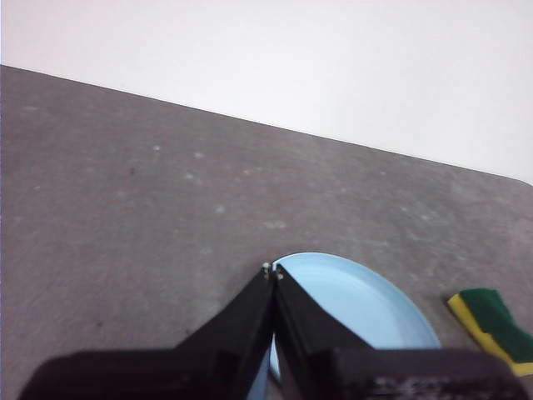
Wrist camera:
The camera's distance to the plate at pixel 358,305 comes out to 43 cm.
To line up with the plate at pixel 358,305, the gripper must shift right.
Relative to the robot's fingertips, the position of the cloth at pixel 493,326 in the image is lower.
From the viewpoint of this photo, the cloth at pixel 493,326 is 45 cm away.
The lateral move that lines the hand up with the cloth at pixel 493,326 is 26 cm to the right.
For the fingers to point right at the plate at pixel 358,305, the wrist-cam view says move down.
